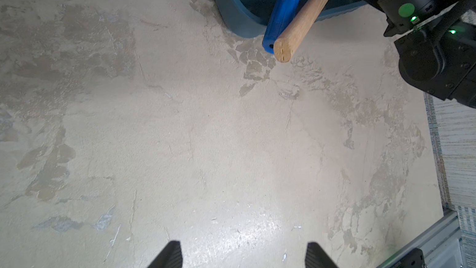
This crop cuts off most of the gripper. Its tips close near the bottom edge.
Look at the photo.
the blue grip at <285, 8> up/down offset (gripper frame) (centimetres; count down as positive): -10.5
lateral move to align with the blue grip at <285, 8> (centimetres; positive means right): 4.8
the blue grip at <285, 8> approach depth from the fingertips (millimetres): 231
